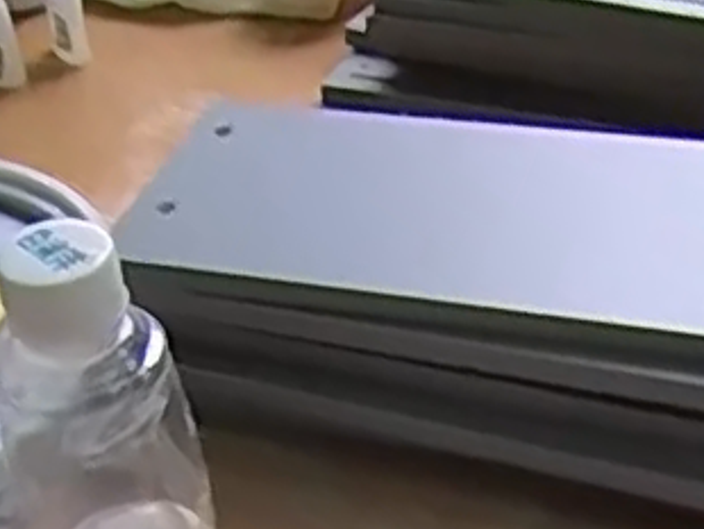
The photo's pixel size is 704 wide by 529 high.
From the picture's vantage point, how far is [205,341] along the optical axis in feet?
1.529

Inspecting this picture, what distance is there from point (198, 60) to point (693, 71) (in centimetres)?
32.0

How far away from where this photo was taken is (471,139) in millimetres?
705

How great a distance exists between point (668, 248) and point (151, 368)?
1.598 ft

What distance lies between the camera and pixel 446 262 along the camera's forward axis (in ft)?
2.374

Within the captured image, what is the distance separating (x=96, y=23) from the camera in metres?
0.854

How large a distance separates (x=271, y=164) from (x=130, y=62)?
281 mm

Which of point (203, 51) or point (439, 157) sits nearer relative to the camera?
point (439, 157)

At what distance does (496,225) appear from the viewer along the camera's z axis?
0.735m

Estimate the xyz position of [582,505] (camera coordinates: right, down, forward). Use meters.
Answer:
(0.092, 0.096, 0.524)

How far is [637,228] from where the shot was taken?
0.766 metres

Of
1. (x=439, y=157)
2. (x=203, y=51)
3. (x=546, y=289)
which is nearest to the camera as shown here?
(x=439, y=157)

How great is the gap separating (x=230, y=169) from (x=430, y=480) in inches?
7.00

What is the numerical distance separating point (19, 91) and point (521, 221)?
1.090 ft

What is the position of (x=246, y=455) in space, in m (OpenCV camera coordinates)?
(-0.042, 0.075, 0.512)

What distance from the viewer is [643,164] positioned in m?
0.752

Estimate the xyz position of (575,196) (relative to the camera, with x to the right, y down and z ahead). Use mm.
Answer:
(125, -38, 748)

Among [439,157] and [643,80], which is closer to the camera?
[439,157]

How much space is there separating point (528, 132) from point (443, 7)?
95mm

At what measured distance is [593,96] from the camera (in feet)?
2.725

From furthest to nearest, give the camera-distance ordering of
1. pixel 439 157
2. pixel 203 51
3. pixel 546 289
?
pixel 203 51 > pixel 546 289 > pixel 439 157

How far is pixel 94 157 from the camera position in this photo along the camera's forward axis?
86.7cm
